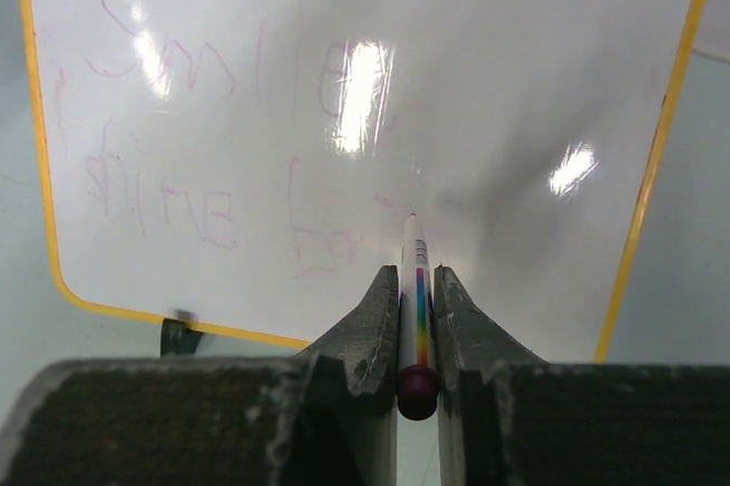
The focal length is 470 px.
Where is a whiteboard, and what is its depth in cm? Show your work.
Pixel: (285, 101)
Edges: (40, 159), (647, 159)
Size in pixels = 647 − 40 = 607 px
Actual size ≈ 34.8 cm
Distance = focal length × actual size ÷ size in pixels = 470 × 34.8 ÷ 607 = 26.9 cm
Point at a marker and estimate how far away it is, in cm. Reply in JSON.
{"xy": [418, 384], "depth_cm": 9.0}
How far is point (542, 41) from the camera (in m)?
0.236
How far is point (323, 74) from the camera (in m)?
0.251
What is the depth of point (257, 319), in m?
0.297
